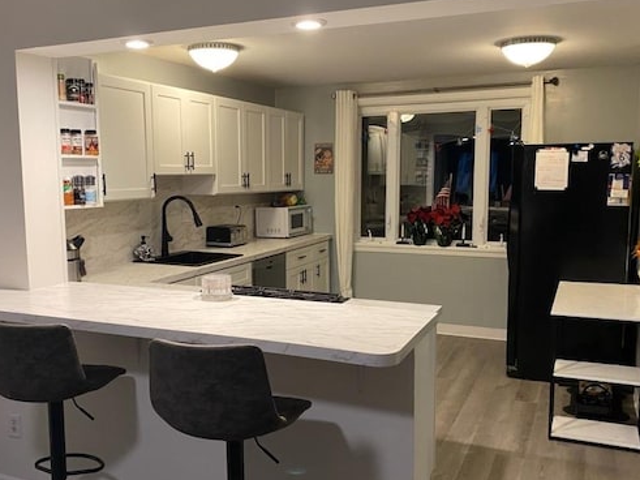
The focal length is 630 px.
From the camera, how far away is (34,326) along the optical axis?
208 centimetres

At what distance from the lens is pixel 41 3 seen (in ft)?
8.72

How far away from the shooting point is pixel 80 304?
8.42 feet

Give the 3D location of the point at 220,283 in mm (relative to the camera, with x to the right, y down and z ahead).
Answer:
(-420, 185, 2648)

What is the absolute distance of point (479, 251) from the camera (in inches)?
219

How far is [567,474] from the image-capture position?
10.4ft

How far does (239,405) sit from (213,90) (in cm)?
381

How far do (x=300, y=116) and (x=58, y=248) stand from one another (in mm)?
3417

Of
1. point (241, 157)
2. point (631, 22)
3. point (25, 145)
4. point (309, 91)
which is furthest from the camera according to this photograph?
point (309, 91)

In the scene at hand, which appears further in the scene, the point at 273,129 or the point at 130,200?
the point at 273,129

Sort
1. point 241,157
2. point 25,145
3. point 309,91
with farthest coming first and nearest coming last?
point 309,91, point 241,157, point 25,145

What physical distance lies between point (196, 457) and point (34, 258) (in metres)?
1.20

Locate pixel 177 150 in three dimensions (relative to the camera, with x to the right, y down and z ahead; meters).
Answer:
(-0.98, -0.61, 4.30)

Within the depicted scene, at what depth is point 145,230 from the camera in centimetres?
455

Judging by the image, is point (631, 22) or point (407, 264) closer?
point (631, 22)

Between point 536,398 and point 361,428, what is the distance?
2.42 m

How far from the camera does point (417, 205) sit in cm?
599

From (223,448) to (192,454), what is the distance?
16 cm

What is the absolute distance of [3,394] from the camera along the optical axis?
85.6 inches

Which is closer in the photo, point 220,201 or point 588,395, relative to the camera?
point 588,395

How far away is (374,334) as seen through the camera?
2.03 m

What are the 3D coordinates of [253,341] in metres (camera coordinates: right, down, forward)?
(-0.21, 0.32, 1.98)

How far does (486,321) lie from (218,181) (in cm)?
268
